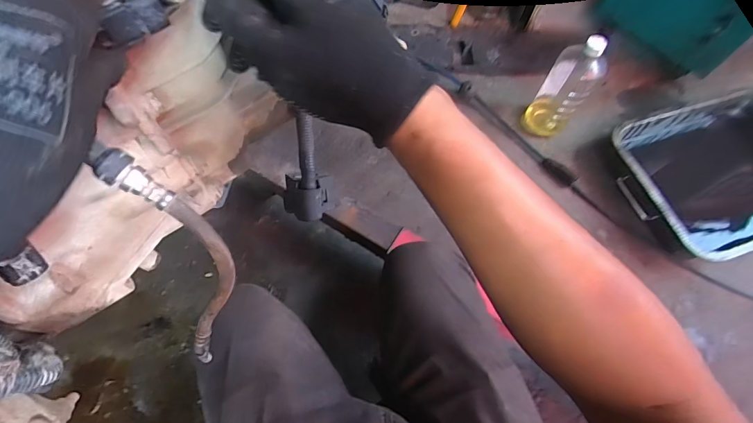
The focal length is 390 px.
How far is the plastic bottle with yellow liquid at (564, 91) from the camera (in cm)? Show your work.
Edges: (603, 35), (535, 136)
Real size: about 30.3 cm
Size in the image = sqrt((603 - 535)^2 + (136 - 35)^2) = 122 px
Depth = focal length * real size / size in the image = 390 * 30.3 / 122 = 96.9 cm
